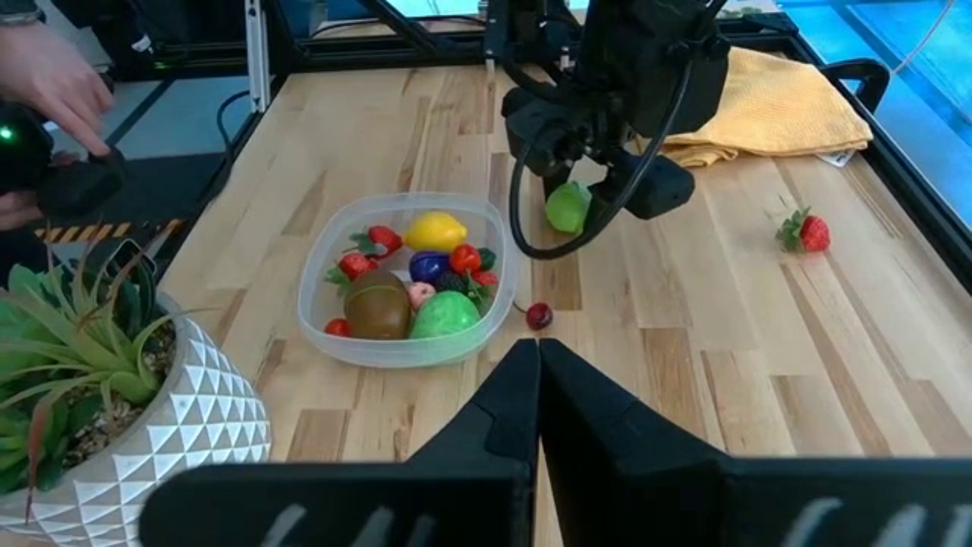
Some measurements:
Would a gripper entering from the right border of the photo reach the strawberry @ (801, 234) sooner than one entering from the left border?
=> yes
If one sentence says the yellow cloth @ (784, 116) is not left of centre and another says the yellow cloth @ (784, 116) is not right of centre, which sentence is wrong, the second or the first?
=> the second
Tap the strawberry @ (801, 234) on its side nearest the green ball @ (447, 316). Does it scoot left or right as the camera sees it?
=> right
